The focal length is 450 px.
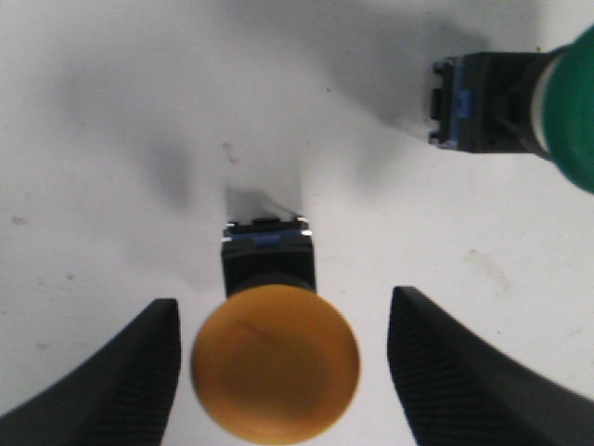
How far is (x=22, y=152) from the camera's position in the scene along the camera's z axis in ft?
0.535

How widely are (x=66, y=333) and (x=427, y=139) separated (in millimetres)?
157

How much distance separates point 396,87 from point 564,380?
146mm

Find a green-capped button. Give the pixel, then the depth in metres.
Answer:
(567, 106), 0.098 metres

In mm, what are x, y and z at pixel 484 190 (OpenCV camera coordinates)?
(74, -5, 180)

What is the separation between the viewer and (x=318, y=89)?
16.7 centimetres

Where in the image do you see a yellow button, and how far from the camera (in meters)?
[275, 363], 0.100 meters

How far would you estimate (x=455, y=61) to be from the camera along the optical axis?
0.145 metres

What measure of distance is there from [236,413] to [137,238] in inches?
3.53

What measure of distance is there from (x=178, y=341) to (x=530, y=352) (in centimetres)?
15.4

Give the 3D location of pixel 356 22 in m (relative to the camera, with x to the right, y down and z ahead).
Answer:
(0.021, -0.064, 0.163)

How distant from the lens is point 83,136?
0.163 m

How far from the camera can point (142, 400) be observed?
0.089m

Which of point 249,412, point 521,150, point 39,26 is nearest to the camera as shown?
point 249,412

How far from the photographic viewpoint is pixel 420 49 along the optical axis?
16.5cm

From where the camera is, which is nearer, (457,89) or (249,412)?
(249,412)

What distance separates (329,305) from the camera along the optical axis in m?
0.103

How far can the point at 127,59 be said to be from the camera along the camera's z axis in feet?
0.530

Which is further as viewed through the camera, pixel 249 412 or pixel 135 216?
pixel 135 216
